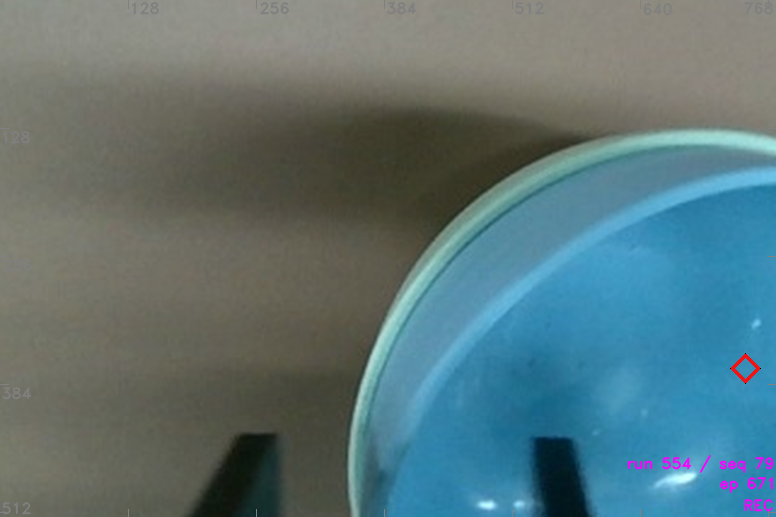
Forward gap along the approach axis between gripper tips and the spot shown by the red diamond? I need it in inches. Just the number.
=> 2.3
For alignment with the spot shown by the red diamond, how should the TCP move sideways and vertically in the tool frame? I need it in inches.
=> right: 3.0 / up: 0.1
